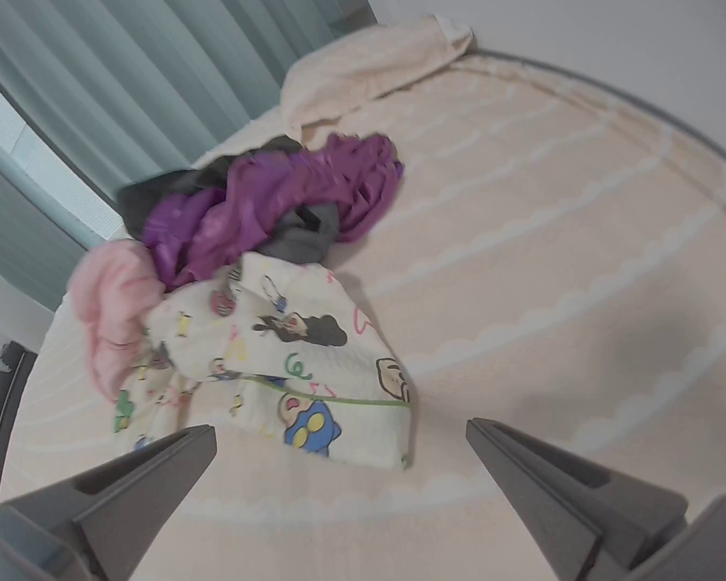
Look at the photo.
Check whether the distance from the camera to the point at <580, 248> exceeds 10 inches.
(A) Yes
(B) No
B
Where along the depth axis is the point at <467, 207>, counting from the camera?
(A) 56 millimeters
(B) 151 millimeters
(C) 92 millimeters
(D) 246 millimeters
D
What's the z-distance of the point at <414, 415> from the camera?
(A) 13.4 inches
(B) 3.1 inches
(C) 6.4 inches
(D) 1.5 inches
C
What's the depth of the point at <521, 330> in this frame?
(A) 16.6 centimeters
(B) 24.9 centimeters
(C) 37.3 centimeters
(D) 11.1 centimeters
A
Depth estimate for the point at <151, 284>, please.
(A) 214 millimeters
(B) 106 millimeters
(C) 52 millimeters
A
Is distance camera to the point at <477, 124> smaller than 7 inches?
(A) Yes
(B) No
B
